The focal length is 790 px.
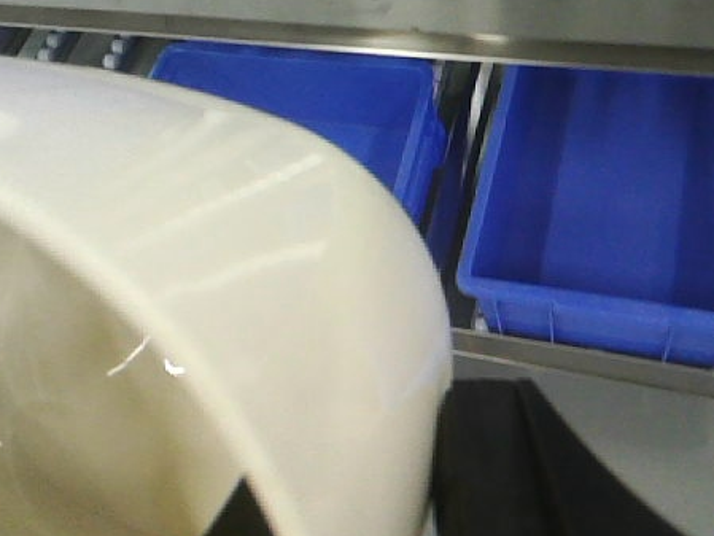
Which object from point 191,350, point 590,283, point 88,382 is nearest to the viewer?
point 191,350

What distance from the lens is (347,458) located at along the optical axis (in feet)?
0.289

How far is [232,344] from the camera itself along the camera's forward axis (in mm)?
82

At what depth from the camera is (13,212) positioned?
0.083 metres

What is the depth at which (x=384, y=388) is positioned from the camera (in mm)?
99

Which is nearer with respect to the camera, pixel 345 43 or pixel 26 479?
pixel 26 479

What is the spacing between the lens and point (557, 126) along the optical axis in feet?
3.669

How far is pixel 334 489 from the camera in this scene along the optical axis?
0.276 ft

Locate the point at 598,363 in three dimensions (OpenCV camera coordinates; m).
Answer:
(0.308, 0.122, 1.000)

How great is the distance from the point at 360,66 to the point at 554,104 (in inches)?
12.03

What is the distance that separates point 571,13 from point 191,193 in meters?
0.516

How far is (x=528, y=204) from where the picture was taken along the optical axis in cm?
107.4

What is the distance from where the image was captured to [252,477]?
3.15 inches

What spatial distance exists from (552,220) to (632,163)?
0.136m

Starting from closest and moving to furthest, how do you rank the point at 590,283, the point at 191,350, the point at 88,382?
the point at 191,350, the point at 88,382, the point at 590,283

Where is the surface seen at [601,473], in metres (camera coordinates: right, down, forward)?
(0.028, 0.023, 0.090)

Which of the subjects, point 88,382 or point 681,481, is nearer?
point 88,382

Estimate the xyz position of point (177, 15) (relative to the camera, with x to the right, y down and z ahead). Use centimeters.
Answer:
(-14.9, -21.0, 65.8)

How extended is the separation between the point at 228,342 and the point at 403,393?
2.8 cm

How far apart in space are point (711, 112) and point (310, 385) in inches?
43.28

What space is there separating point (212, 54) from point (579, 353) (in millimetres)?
638

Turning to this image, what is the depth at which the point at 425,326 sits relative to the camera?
114 mm

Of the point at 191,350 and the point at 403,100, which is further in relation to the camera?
the point at 403,100
